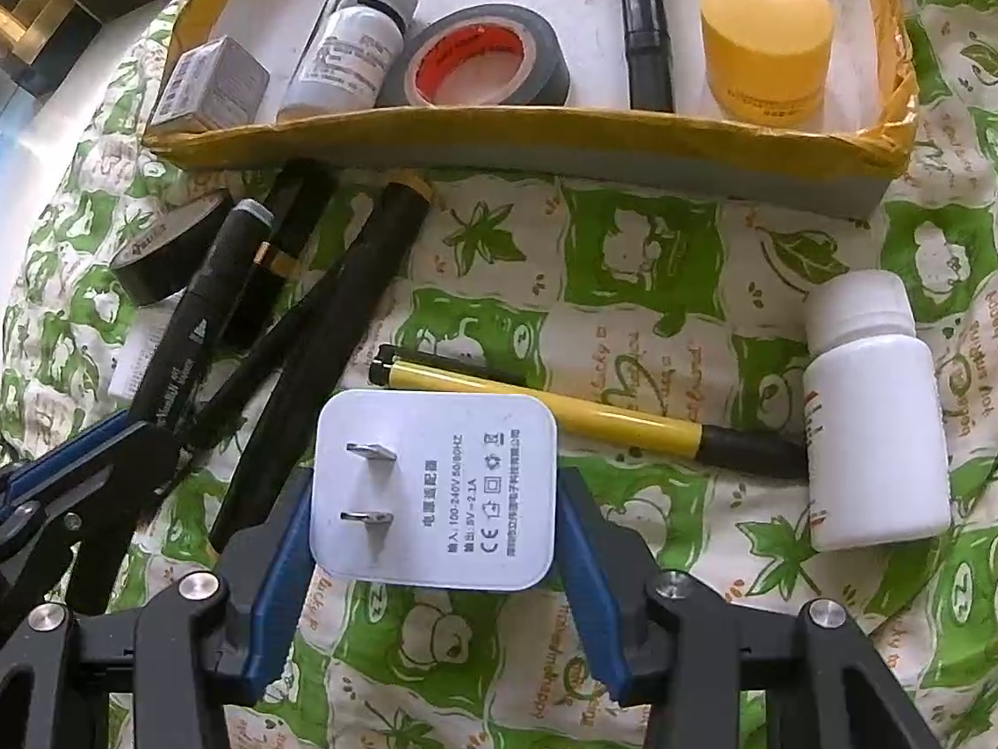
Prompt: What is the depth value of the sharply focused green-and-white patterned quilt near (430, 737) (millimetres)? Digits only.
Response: 120

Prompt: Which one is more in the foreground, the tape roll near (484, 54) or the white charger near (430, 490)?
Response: white charger

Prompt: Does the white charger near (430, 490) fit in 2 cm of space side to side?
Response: No

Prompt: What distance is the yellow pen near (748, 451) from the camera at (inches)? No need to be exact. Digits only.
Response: 5

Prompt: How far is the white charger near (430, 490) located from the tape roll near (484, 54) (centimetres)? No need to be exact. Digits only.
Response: 15

